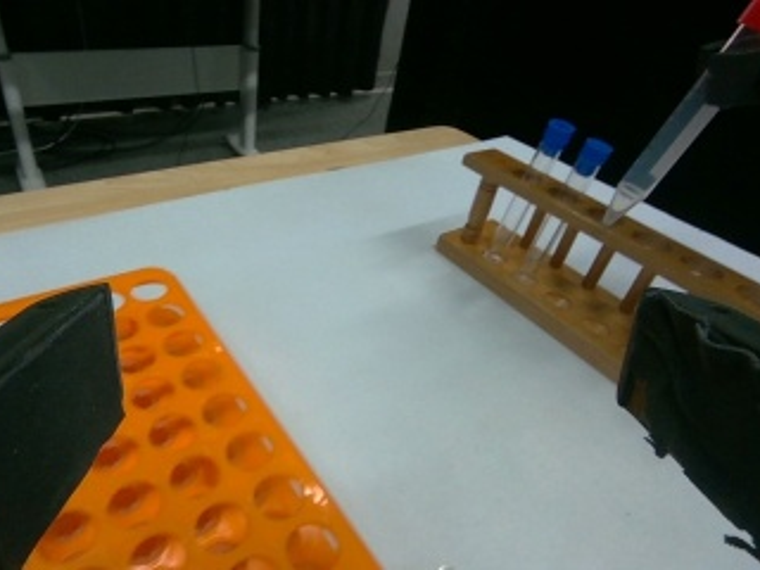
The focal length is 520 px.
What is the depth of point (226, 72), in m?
1.809
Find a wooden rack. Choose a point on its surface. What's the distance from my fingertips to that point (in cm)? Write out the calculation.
Where the fingertips would meet: at (364, 320), depth: about 11.4 cm
Wooden rack: at (564, 300), depth: about 36.9 cm
Forward = object depth - fingertip depth = 36.9 - 11.4 = 25.5 cm
Right of the fingertips: about 16.5 cm
Down from the fingertips: about 0.3 cm
Straight-line distance = sqrt(forward^2 + right^2 + down^2) = sqrt(25.5^2 + 16.5^2 + 0.3^2) = 30.4 cm
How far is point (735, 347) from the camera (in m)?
0.065
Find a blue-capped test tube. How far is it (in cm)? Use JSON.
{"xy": [559, 129], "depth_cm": 32.7}
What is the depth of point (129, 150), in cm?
189.7
